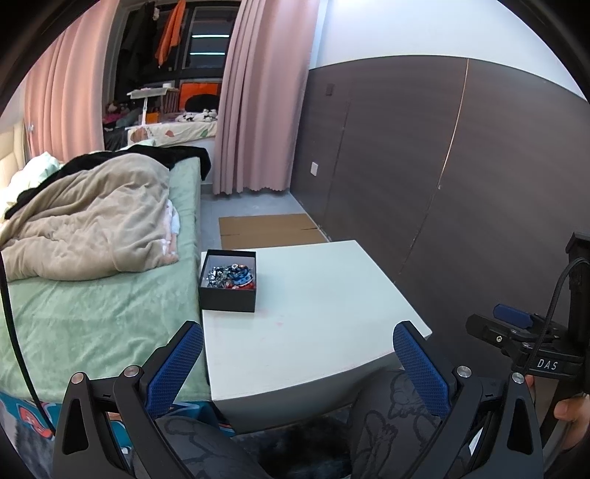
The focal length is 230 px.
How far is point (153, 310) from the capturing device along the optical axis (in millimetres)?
364

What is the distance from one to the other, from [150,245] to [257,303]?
0.29 m

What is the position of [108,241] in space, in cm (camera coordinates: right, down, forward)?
(-42.2, -3.2, 38.1)

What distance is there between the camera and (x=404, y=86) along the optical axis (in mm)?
706

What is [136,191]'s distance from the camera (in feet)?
1.92

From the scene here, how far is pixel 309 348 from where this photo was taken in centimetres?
36.6

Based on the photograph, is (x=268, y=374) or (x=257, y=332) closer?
(x=268, y=374)

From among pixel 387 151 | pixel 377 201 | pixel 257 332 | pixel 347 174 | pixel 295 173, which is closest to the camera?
pixel 257 332

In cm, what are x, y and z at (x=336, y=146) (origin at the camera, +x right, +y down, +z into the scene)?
(24.9, -67.9, 128.2)

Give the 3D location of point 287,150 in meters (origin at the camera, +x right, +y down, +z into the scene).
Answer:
(-0.079, -0.863, 1.724)

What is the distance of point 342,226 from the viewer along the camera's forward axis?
1.33 m

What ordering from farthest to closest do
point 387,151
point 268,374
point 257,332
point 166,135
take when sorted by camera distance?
point 166,135 > point 387,151 > point 257,332 > point 268,374

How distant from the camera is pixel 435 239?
739 mm

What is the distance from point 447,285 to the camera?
0.70 meters

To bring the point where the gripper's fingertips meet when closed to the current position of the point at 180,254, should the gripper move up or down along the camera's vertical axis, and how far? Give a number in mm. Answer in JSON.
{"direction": "up", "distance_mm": 39}

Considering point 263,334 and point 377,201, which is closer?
point 263,334

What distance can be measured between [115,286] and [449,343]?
1056 mm

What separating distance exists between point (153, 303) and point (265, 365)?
251 millimetres

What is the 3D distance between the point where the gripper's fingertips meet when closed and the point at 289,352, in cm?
25.6

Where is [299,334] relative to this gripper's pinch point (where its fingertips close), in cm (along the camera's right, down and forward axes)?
(0.6, 10.5, 25.8)

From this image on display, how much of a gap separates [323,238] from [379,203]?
0.56 meters

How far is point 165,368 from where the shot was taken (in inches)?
2.76

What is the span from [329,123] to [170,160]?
1024 mm

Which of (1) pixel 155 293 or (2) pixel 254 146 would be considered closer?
(1) pixel 155 293

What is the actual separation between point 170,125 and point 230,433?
6.349 feet

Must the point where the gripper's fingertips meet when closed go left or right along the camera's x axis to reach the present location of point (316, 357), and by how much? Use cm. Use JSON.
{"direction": "right", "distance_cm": 3.3}

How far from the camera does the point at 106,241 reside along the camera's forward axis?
0.39m
